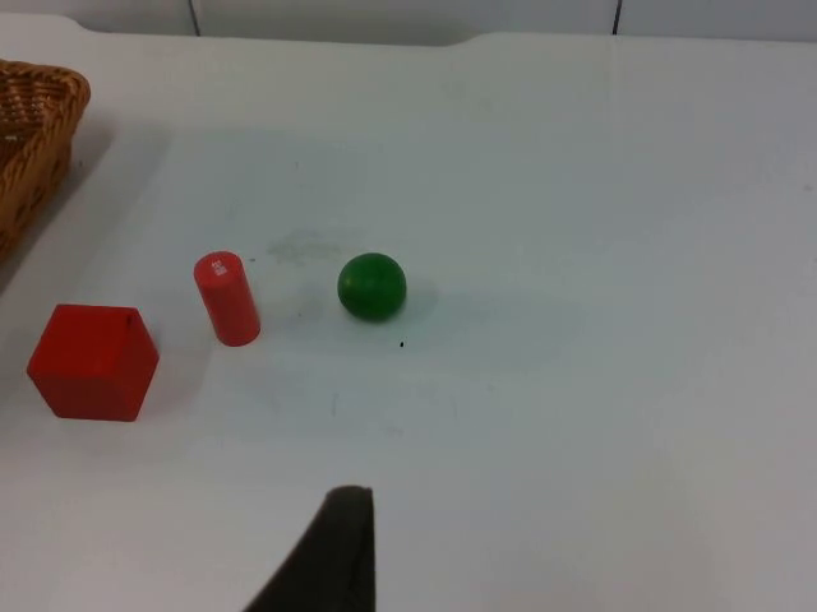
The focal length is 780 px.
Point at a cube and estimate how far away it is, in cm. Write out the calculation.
Pixel: (93, 361)
Endpoints: (30, 359), (156, 366)
Span in the image = √((156 − 30)² + (366 − 359)²) = 126 px
Real span ≈ 7.3 cm
Depth = focal length × real span / span in the image = 780 × 7.3 / 126 = 45.2 cm
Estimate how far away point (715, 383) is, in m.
0.468
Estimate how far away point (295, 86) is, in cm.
68.7
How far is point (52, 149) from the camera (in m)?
0.559
